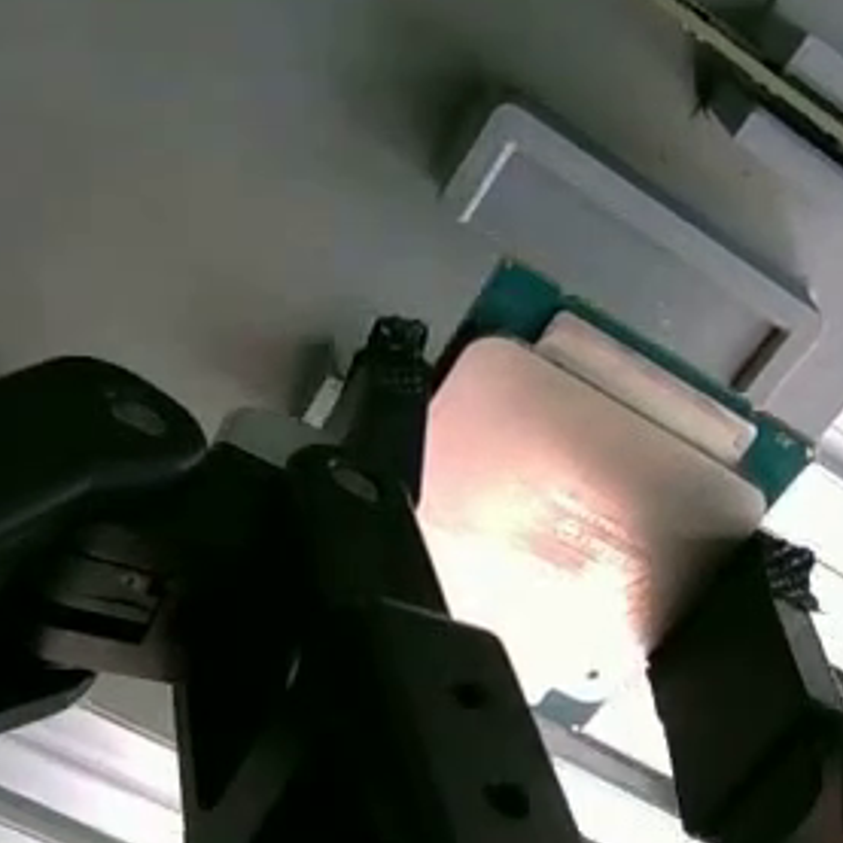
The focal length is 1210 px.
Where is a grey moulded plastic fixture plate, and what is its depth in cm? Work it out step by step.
Position in the image: (531, 190)
Edges: (467, 147), (797, 361)
Apparent size = √((797 - 467)² + (361 - 147)²) = 393 px
True size ≈ 5.7 cm
Distance from the camera = focal length × true size / apparent size = 1210 × 5.7 / 393 = 17.5 cm
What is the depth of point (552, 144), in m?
0.164
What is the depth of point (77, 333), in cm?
19.2
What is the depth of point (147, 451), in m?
0.102
